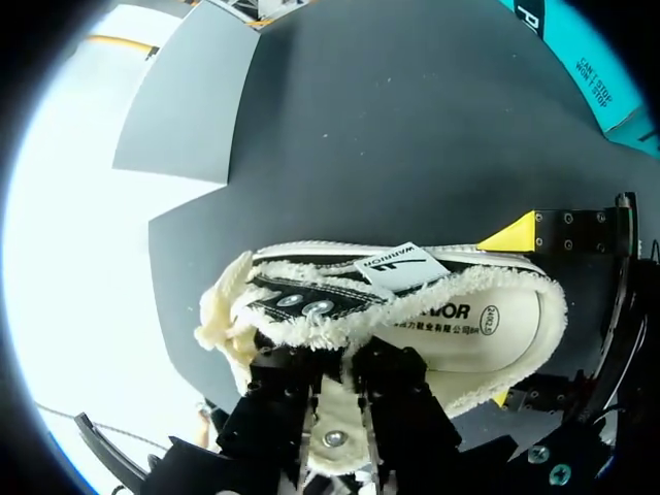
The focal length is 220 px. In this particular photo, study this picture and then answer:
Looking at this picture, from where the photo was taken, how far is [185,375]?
0.358 m

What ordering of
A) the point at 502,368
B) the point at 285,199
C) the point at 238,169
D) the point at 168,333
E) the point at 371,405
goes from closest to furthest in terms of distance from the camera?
the point at 371,405
the point at 502,368
the point at 285,199
the point at 238,169
the point at 168,333

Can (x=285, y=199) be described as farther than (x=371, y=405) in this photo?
Yes

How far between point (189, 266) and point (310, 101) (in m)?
0.277

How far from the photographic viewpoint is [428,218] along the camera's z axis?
0.441 ft

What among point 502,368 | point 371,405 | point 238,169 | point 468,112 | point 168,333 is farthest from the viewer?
point 168,333

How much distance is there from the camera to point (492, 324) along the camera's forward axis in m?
0.092

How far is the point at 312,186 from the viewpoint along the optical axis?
0.172 meters

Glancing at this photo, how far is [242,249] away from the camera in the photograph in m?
0.213

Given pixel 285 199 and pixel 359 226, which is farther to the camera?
pixel 285 199

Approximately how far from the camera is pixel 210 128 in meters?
0.184

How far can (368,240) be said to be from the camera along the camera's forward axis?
0.503ft

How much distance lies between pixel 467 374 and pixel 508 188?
12.0 centimetres

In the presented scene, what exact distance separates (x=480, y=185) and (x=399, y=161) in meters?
0.059

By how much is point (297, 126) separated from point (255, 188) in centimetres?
7.4

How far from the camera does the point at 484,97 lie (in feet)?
0.338

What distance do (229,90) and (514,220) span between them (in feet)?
1.055

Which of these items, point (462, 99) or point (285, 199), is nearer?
point (462, 99)

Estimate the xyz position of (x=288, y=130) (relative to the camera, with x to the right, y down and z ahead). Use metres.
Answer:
(-0.045, -0.117, 0.181)

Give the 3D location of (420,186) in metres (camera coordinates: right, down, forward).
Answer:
(0.057, -0.045, 0.135)

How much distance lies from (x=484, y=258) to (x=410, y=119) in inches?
4.34

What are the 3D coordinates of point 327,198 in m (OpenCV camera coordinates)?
(-0.007, -0.043, 0.167)

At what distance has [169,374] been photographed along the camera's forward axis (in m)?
0.880
